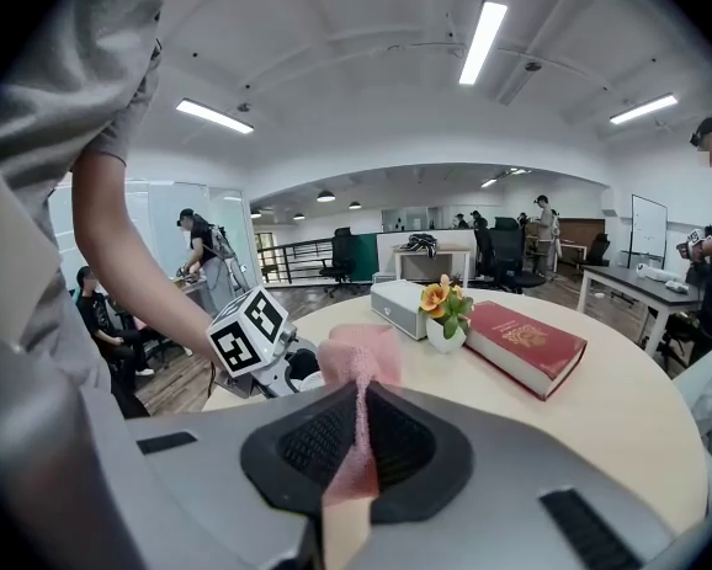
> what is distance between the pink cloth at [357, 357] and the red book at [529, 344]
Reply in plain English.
About 0.34 meters, straight-line.
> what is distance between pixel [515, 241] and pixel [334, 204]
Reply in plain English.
About 4.84 meters, straight-line.
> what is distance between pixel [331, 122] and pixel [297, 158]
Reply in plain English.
About 0.96 meters, straight-line.
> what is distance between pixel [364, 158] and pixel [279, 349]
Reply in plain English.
About 3.64 meters, straight-line.
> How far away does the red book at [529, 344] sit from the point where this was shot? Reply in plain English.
I'd say 0.25 meters.
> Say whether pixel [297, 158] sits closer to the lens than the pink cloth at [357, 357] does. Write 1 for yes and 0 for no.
0
